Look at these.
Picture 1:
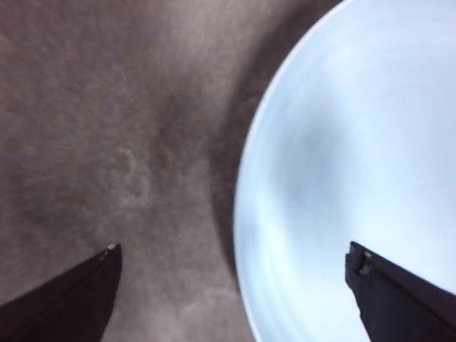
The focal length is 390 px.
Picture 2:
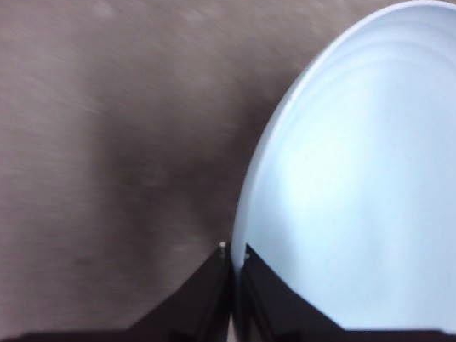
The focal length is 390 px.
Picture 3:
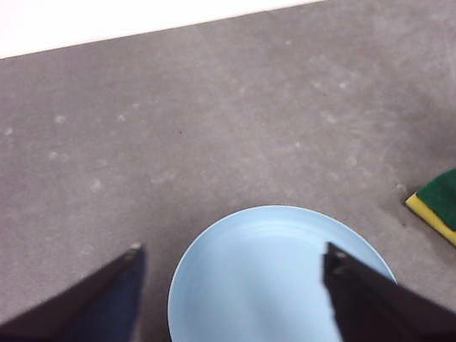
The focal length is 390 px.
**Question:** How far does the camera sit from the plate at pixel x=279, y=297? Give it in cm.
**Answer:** 35.5

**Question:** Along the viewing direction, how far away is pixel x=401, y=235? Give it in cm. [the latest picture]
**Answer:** 40.8

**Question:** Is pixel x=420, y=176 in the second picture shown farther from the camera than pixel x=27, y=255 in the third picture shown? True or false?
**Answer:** false

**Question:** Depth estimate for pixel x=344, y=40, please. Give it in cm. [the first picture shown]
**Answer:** 15.6

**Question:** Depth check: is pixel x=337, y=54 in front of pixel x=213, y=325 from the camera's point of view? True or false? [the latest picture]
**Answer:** false

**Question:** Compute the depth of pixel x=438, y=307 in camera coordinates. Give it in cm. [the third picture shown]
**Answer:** 8.6

